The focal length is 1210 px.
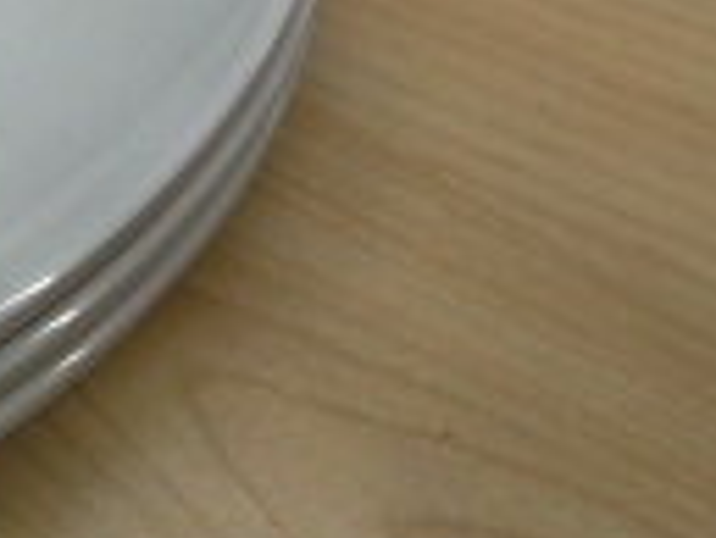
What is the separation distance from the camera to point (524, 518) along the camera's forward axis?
13.8 cm

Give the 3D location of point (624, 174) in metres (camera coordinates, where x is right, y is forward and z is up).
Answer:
(0.035, 0.166, 0.013)

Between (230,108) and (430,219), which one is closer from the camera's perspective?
(230,108)

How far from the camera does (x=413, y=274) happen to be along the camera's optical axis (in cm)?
15.3

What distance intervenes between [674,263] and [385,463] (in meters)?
0.048

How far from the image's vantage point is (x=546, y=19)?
0.589ft

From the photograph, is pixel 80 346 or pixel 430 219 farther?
pixel 430 219

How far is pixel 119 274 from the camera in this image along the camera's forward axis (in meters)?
0.124

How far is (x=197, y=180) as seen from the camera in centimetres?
12.9

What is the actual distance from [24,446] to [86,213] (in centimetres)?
3.0

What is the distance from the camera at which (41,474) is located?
13.2 centimetres

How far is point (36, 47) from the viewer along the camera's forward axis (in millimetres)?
155

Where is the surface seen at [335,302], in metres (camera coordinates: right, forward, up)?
(-0.003, 0.149, -0.004)

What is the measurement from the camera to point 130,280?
12.6 cm

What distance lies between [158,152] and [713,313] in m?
0.074

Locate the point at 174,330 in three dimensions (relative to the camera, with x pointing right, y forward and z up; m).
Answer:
(-0.022, 0.144, -0.007)

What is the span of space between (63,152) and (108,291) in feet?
0.093

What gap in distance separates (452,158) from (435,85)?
1.3 centimetres

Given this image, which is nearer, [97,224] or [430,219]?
[97,224]

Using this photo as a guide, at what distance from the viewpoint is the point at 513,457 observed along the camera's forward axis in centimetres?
14.2

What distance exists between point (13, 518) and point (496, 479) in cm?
5.3
